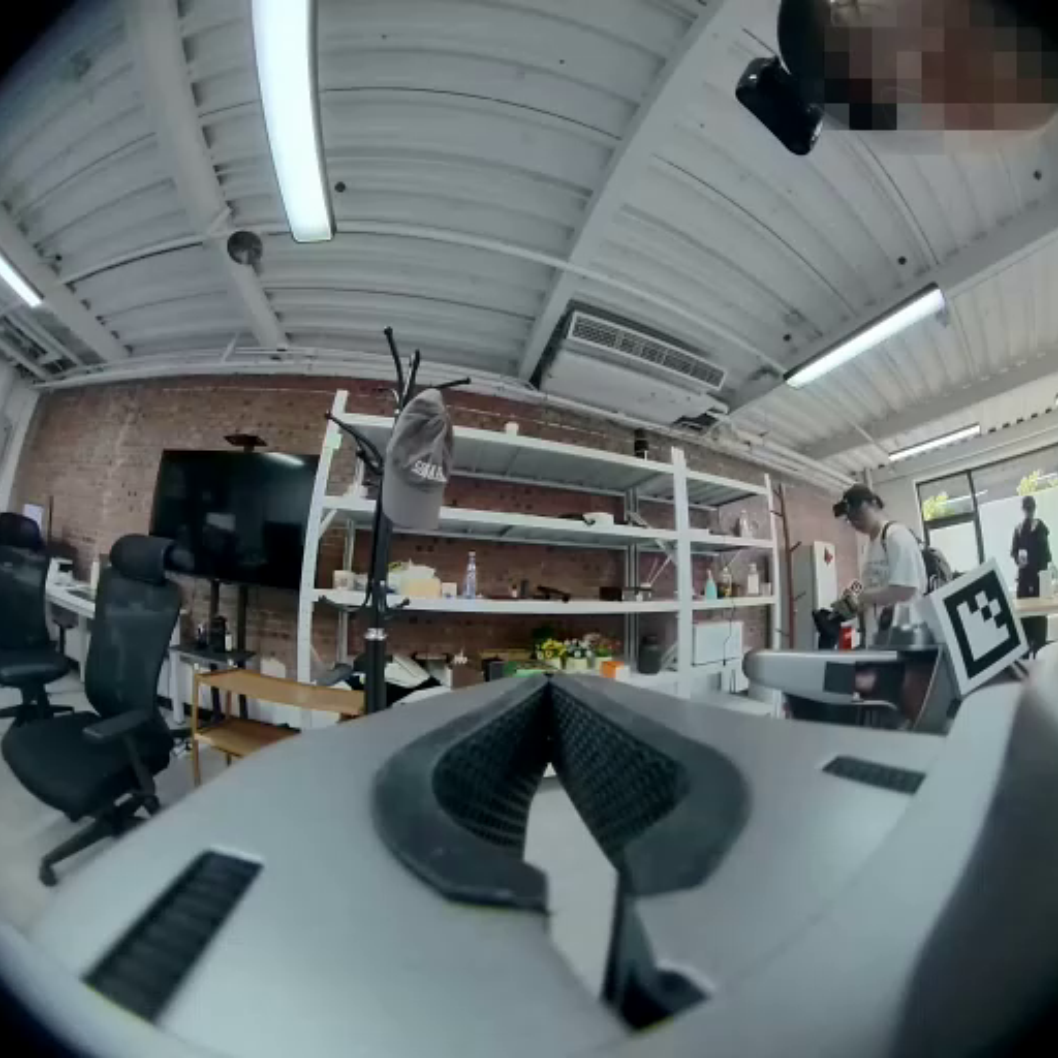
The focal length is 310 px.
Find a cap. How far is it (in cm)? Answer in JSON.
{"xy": [420, 453], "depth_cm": 55.8}
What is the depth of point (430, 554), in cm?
198.0
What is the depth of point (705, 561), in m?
2.675
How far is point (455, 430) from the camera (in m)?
1.527
